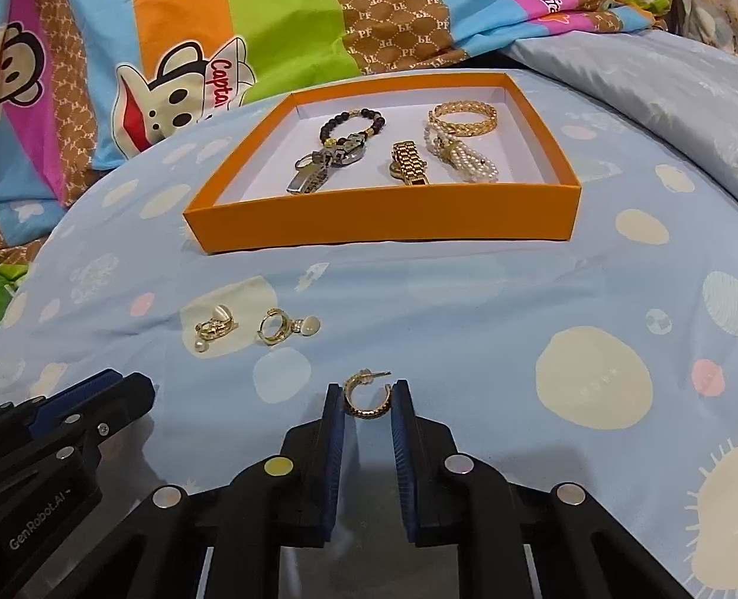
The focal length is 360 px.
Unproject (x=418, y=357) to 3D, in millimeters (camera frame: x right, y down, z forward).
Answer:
(18, 21, 135)

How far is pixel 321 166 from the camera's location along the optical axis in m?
0.227

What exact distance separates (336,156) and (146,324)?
0.532 feet

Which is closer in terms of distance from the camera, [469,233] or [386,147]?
[469,233]

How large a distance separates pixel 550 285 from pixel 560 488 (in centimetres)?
10.0

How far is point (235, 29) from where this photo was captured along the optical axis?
1.178ft

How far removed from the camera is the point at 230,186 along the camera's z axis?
227 mm

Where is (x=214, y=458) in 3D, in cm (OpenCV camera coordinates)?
(-5.8, 6.0, 12.1)

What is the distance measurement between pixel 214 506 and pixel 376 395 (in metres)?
0.072

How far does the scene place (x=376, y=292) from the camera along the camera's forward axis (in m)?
0.159

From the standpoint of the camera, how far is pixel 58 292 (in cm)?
22.6

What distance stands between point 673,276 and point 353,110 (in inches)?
11.21

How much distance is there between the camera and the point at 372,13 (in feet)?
1.260

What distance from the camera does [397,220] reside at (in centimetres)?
16.8

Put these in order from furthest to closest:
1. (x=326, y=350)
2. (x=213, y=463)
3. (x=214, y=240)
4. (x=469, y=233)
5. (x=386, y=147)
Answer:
(x=386, y=147) > (x=214, y=240) > (x=469, y=233) > (x=326, y=350) > (x=213, y=463)

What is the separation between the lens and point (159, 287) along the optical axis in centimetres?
19.4

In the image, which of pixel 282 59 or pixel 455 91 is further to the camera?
pixel 282 59

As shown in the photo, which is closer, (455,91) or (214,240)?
(214,240)

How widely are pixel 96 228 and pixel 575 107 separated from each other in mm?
475

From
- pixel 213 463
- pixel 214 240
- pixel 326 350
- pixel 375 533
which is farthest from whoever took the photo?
pixel 214 240

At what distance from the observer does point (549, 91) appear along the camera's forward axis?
1.012ft

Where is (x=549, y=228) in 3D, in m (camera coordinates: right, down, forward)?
(0.085, -0.034, 0.156)
